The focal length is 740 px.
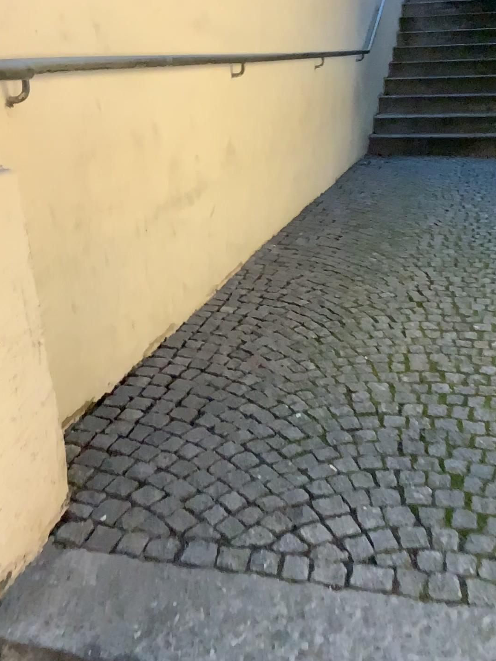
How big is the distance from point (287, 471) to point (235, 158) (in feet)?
5.78

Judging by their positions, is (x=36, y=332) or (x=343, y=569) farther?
(x=36, y=332)

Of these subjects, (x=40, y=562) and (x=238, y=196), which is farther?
(x=238, y=196)

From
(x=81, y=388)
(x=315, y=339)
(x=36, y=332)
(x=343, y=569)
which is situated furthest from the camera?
(x=315, y=339)

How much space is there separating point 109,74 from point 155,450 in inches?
40.4

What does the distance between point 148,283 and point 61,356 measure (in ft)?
1.69

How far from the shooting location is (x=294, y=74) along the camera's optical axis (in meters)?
4.10

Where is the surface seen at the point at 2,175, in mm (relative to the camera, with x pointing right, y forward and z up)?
(-441, 1343, 278)

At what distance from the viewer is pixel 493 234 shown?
145 inches

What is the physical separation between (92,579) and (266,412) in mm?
718

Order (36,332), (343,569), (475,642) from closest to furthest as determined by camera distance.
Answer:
(475,642)
(343,569)
(36,332)

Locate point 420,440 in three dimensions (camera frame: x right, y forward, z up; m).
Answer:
(0.42, 1.82, -0.27)

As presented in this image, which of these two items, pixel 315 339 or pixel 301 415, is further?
pixel 315 339

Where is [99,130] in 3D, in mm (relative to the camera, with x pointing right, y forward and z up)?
(-390, 1954, 527)

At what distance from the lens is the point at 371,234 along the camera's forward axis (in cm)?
372

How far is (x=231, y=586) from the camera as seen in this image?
4.45ft

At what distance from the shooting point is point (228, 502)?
1.60 meters

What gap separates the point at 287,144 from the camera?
3997 millimetres

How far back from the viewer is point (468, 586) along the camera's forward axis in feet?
4.36

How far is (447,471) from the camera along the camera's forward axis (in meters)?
1.68

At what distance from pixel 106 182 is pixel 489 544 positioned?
51.4 inches

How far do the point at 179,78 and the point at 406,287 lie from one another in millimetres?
1188

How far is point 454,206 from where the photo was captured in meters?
4.29
